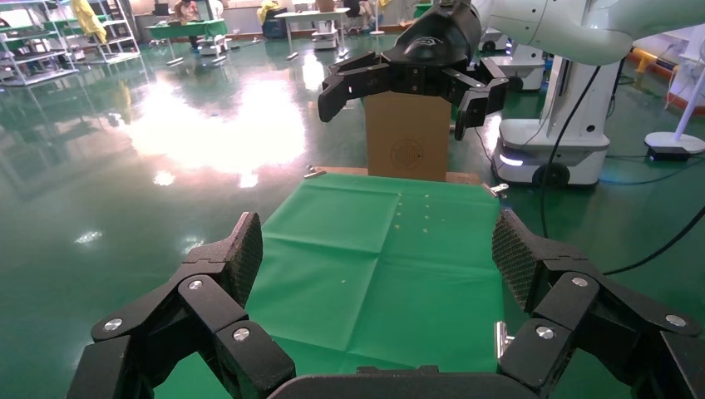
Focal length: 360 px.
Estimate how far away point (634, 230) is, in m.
1.636
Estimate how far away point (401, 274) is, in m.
0.740
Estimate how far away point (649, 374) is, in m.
0.088
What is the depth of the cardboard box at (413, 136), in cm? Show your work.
Physical span ≈ 35.2 cm
Edge pixels: (366, 132), (448, 139)
Apparent span = sqrt((448 - 366)^2 + (139 - 132)^2) = 82 px
Depth = focal length * physical span / apparent span = 360 * 35.2 / 82 = 154.5 cm
